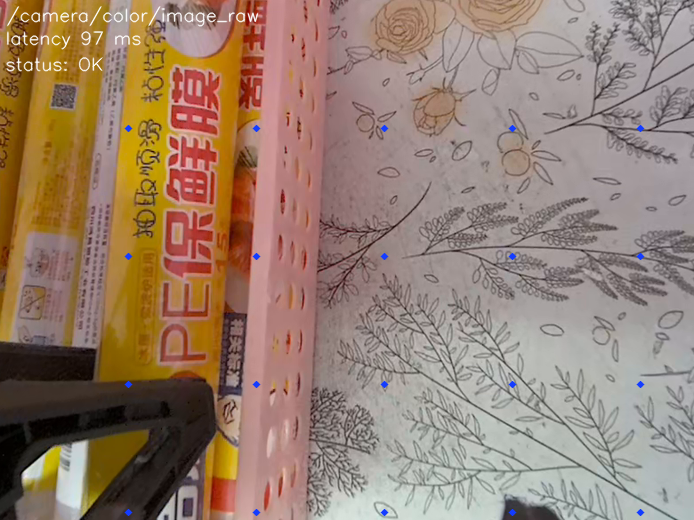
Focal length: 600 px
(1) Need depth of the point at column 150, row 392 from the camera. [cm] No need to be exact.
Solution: 17 cm
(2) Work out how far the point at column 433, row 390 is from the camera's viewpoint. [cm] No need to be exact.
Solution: 24 cm
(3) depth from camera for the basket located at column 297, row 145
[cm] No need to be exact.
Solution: 21 cm
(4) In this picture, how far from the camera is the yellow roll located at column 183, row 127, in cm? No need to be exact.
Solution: 20 cm
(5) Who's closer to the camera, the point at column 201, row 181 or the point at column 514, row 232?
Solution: the point at column 201, row 181
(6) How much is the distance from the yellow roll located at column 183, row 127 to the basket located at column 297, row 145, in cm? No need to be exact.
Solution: 4 cm
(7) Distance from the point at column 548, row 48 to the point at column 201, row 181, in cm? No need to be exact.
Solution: 15 cm
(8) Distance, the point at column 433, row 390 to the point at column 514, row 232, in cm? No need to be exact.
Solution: 6 cm
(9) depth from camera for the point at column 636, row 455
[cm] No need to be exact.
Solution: 22 cm
